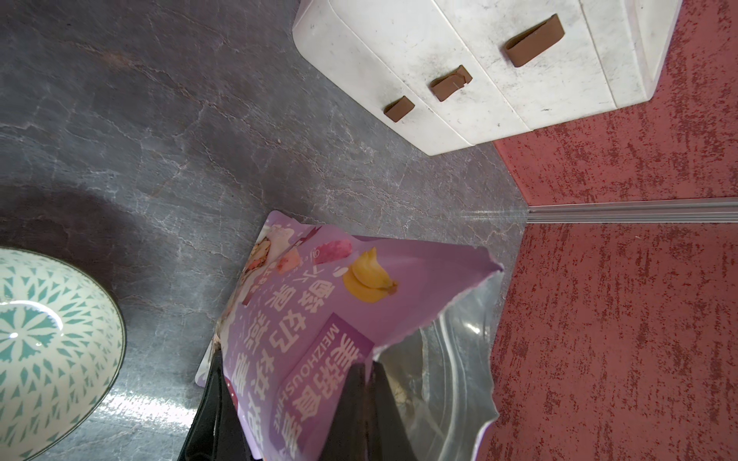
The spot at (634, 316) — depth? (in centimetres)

about 49.6 centimetres

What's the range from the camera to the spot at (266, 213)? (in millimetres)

about 277 millimetres

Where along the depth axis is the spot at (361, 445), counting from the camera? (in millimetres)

about 61 millimetres

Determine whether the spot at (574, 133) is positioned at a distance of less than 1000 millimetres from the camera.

yes

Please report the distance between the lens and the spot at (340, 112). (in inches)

about 13.0 inches

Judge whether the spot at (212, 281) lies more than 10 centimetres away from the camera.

yes

